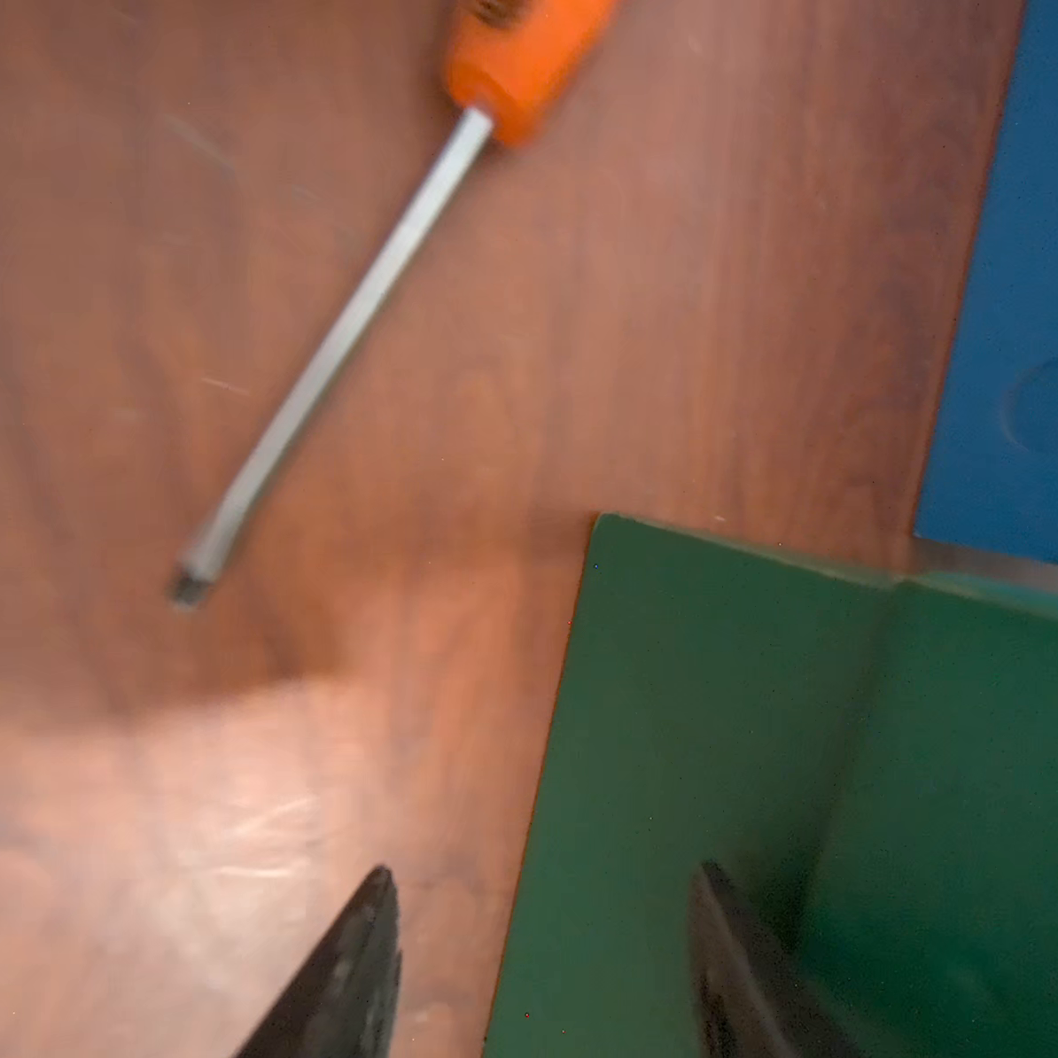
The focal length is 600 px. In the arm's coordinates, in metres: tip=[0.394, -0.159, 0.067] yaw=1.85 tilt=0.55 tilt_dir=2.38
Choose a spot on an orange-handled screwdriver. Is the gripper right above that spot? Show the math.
Orange-handled screwdriver: at (517, 42)
Going straight down, the gripper lands at: (448, 732)
Offset right in the image ≈ 0.010 m
Offset up in the image ≈ 0.125 m
Image right, in the arm's axes = (cos(yaw), sin(yaw)) = (cos(1.85), sin(1.85)) = (-0.276, 0.961)
Image up, in the arm's axes = (-sin(yaw), cos(yaw)) = (-0.961, -0.276)
Move = offset right × image right + offset up × image up = 0.010 × (-0.276, 0.961) + 0.125 × (-0.961, -0.276) = (-0.123, -0.025) m
New position = tip + move = (0.394, -0.159) + (-0.123, -0.025) = (0.271, -0.184) m
Distance to move = √((-0.123)² + (-0.025)²) = 0.126 m
Lined up (within 0.02 m)? 0.126 ≥ 0.02, so no
